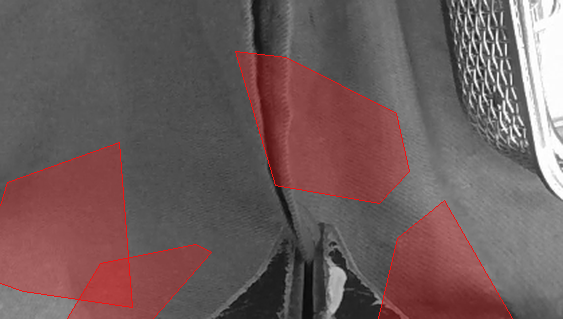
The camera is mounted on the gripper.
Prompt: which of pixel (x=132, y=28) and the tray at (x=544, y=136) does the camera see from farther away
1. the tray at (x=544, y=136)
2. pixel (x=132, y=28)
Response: 2

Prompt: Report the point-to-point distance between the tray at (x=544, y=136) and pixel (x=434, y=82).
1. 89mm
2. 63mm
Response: 2

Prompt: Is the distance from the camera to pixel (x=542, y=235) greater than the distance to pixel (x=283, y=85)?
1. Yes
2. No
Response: 1

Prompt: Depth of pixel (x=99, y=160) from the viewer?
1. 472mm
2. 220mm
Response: 2

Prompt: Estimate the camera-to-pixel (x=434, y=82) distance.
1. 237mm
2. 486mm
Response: 1

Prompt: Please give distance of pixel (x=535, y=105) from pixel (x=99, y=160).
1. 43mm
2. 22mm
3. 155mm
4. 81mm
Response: 3

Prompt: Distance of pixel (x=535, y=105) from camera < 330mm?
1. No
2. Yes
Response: 2

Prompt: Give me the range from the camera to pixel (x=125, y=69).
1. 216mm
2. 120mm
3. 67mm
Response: 1

